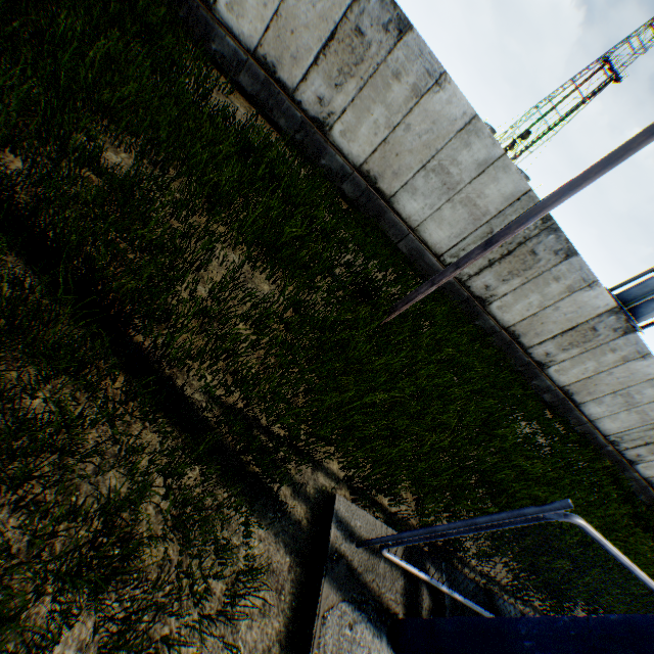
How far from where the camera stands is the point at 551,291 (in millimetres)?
10258

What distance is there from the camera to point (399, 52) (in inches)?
296

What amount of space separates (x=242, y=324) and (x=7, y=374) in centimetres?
232

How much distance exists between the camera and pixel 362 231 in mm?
9023

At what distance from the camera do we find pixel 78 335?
2809mm

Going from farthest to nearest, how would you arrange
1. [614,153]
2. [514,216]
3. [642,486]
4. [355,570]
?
[642,486]
[514,216]
[614,153]
[355,570]

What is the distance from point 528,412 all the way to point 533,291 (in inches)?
151

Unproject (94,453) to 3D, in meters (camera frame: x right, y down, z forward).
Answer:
(-1.73, 0.94, 2.43)

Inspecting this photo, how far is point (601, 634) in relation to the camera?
2295mm

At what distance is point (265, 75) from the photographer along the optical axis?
8219 millimetres

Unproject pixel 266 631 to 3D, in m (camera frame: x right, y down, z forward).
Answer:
(-0.52, 2.61, 2.80)

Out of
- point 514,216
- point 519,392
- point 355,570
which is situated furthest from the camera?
point 519,392

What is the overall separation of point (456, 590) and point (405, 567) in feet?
4.09

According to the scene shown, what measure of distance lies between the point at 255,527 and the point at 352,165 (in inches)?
351

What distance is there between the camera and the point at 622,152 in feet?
14.4

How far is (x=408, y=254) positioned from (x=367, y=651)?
30.5ft

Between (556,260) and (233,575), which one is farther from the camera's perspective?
(556,260)

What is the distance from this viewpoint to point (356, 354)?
17.7ft

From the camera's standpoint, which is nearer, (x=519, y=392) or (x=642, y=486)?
(x=519, y=392)

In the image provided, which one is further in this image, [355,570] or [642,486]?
[642,486]

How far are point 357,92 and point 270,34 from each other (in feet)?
7.87

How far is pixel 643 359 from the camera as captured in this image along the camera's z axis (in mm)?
11086

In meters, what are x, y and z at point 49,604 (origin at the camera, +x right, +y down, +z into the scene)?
(-1.77, 1.77, 2.09)
